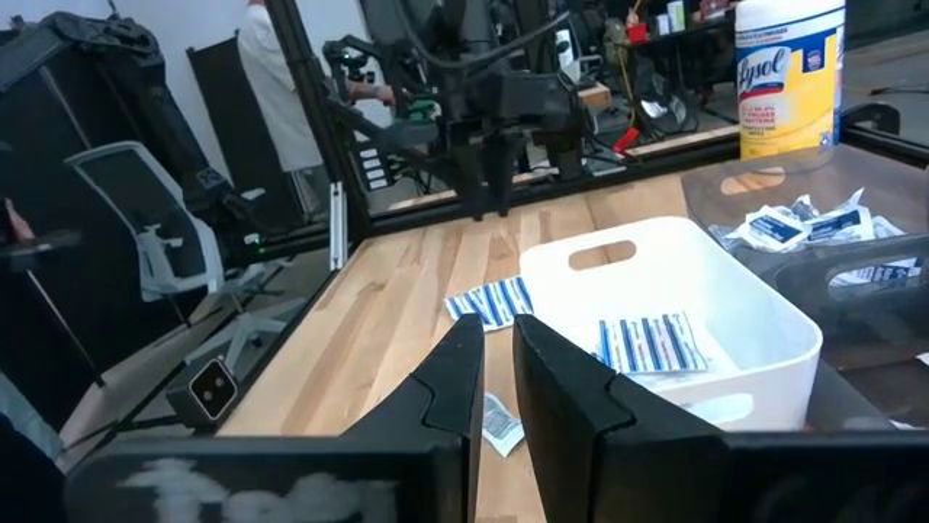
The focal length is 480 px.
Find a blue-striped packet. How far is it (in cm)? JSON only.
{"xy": [646, 346], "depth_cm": 34.2}
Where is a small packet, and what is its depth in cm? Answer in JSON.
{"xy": [504, 435], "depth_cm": 32.7}
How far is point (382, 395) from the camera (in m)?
0.41
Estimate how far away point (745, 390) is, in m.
0.22
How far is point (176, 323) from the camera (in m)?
3.01
